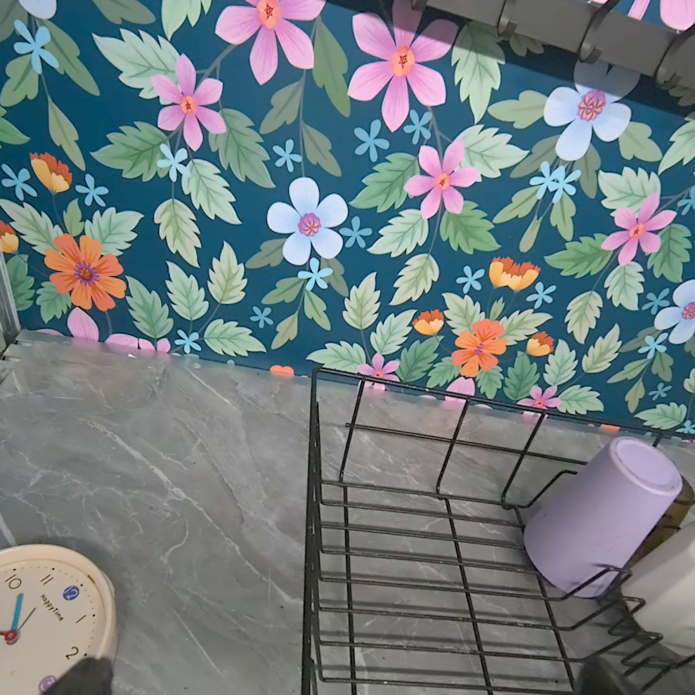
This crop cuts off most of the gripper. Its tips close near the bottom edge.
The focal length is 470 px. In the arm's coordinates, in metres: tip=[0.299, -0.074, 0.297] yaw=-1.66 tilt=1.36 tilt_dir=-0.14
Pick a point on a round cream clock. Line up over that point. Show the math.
Round cream clock: at (3, 626)
Spot straight below the gripper: below the image
Error right in the image ≈ -0.175 m
Error up in the image ≈ 0.124 m
Image right, in the arm's axes = (cos(yaw), sin(yaw)) = (cos(-1.66), sin(-1.66)) = (-0.089, -0.996)
Image up, in the arm's axes = (-sin(yaw), cos(yaw)) = (0.996, -0.089)
Move = error right × image right + error up × image up = -0.175 × (-0.089, -0.996) + 0.124 × (0.996, -0.089) = (0.139, 0.163) m
Target = tip + move = (0.299, -0.074) + (0.139, 0.163) = (0.438, 0.089) m
Length of the move = √(0.139² + 0.163²) = 0.214 m
Already lined up (within 0.02 m)? 0.214 ≥ 0.02, so no
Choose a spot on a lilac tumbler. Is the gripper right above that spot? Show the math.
Lilac tumbler: at (594, 521)
Spot straight below the gripper: below the image
Error right in the image ≈ 0.262 m
Error up in the image ≈ 0.216 m
Image right, in the arm's axes = (cos(yaw), sin(yaw)) = (cos(-1.66), sin(-1.66)) = (-0.089, -0.996)
Image up, in the arm's axes = (-sin(yaw), cos(yaw)) = (0.996, -0.089)
Move = error right × image right + error up × image up = 0.262 × (-0.089, -0.996) + 0.216 × (0.996, -0.089) = (0.192, -0.280) m
Target = tip + move = (0.299, -0.074) + (0.192, -0.280) = (0.491, -0.354) m
Length of the move = √(0.192² + (-0.280)²) = 0.340 m
Lined up (within 0.02 m)? 0.340 ≥ 0.02, so no
